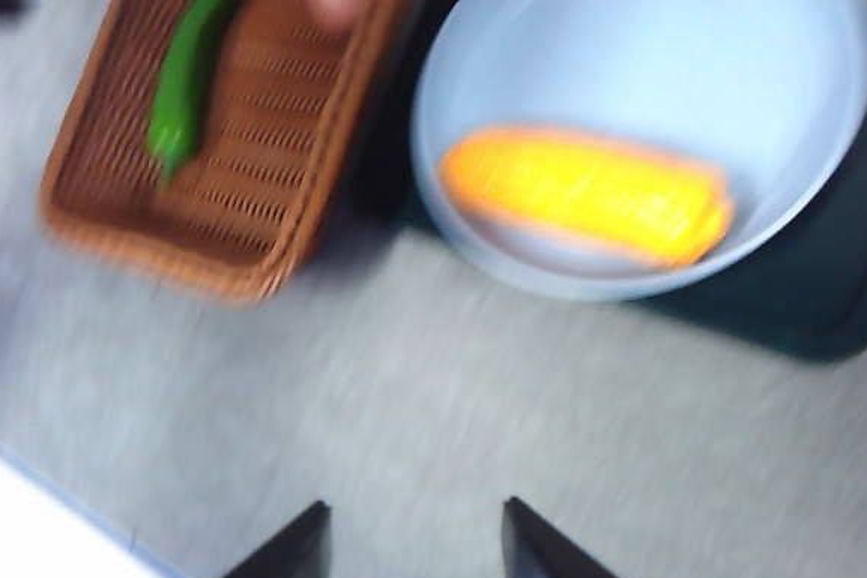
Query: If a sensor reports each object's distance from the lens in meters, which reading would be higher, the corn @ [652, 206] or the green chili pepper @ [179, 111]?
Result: the green chili pepper
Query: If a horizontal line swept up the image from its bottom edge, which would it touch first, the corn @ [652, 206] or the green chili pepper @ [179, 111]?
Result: the corn
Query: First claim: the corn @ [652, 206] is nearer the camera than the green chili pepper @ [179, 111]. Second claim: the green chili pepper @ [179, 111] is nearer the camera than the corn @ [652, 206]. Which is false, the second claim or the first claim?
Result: the second claim
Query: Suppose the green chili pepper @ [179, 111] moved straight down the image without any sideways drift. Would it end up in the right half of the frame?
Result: no
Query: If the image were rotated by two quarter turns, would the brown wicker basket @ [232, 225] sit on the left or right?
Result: right
